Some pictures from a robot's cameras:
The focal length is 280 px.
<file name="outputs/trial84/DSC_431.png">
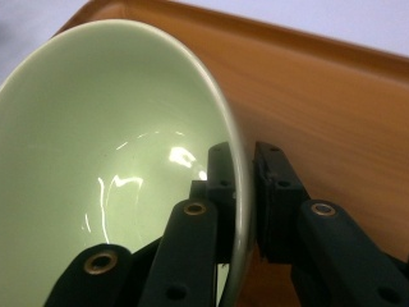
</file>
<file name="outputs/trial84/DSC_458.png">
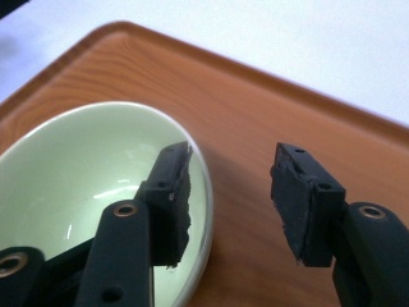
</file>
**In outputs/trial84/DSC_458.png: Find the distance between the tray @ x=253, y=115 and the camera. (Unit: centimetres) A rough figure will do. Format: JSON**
{"result_cm": 21}

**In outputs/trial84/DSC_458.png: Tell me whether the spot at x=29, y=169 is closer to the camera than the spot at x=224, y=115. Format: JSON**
{"result": true}

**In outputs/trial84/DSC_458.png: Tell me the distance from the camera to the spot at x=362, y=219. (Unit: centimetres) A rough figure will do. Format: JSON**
{"result_cm": 7}

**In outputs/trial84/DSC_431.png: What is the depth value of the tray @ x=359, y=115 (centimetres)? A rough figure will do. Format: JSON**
{"result_cm": 15}

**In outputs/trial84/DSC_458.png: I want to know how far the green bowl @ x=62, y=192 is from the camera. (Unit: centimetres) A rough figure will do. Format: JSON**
{"result_cm": 18}

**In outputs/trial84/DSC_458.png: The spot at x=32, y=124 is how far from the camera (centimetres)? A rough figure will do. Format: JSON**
{"result_cm": 25}

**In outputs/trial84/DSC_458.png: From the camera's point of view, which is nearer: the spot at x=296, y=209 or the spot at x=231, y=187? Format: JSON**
{"result": "spot at x=296, y=209"}

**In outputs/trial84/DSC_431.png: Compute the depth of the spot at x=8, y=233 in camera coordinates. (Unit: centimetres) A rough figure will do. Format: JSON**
{"result_cm": 16}

